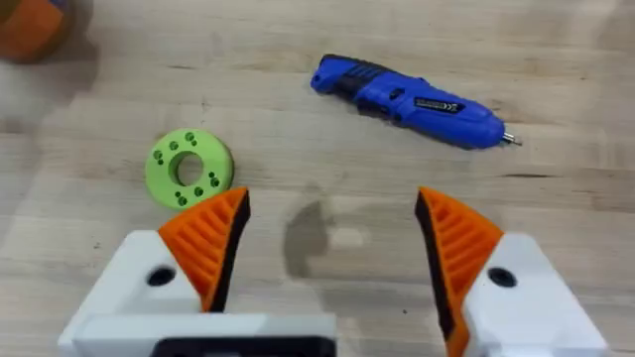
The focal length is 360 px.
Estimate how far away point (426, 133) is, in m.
0.41
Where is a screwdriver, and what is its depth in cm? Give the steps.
Position in the image: (407, 96)
Edge pixels: (409, 127), (427, 81)
Apparent size = √((427 − 409)² + (127 − 81)²) = 49 px
Actual size ≈ 5.1 cm
Distance from the camera = focal length × actual size / apparent size = 360 × 5.1 / 49 = 37.5 cm
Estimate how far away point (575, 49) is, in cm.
41.8
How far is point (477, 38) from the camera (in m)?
0.42
